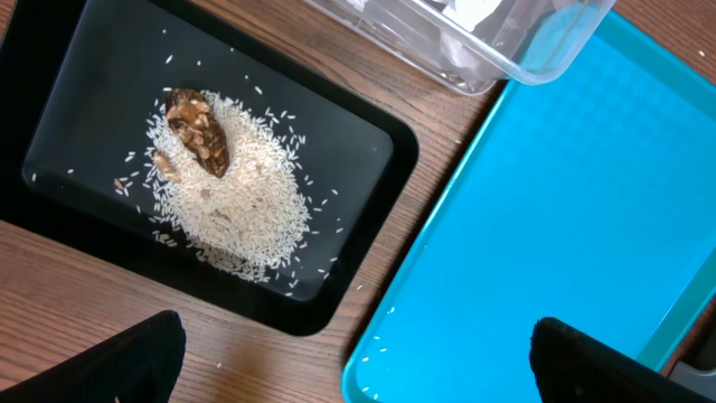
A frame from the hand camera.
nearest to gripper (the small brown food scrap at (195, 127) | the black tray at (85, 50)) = small brown food scrap
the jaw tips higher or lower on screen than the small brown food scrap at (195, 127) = lower
